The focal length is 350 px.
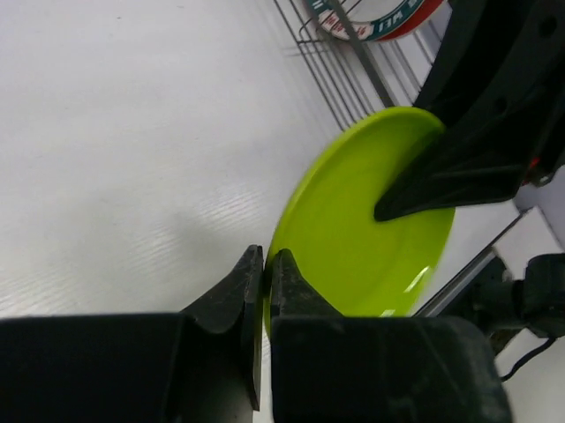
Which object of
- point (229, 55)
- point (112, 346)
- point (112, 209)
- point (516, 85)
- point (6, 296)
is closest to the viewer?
point (112, 346)

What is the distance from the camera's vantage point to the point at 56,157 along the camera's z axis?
11.23 inches

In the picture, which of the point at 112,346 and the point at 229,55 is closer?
the point at 112,346

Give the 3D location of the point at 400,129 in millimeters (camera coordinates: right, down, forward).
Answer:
(58, -44, 174)

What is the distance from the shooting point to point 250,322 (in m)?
0.072

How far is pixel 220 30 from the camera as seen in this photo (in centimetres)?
40.7

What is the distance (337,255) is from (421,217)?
68 mm

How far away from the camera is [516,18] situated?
158 mm

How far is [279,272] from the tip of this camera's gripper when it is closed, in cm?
3.9

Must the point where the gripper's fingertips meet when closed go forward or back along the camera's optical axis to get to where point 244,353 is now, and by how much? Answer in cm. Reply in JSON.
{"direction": "back", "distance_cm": 9.3}

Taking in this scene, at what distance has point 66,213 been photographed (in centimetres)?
27.7

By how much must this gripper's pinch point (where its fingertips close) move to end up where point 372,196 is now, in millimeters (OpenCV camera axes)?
(55, -28, 42)

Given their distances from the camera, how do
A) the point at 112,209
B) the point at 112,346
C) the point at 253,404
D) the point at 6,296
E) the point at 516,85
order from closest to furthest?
the point at 112,346, the point at 253,404, the point at 516,85, the point at 6,296, the point at 112,209

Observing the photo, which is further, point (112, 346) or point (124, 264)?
point (124, 264)

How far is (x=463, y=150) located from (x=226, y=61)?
313 mm

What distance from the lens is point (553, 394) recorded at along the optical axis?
0.520 m

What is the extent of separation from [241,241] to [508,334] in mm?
449

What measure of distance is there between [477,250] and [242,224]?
389 mm

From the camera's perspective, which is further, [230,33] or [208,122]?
[230,33]

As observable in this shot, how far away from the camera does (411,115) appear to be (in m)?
0.167

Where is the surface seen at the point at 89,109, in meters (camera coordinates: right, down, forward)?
(-0.176, -0.097, 0.309)

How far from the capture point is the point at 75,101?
0.305 meters

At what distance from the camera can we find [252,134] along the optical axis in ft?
1.255

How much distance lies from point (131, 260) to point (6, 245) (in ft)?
0.283

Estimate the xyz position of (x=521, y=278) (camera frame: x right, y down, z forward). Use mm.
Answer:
(387, 101, 561)

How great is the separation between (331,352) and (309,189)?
5.03 inches

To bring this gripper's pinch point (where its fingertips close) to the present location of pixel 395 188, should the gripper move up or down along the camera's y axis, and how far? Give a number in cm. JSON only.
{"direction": "up", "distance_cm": 3.2}
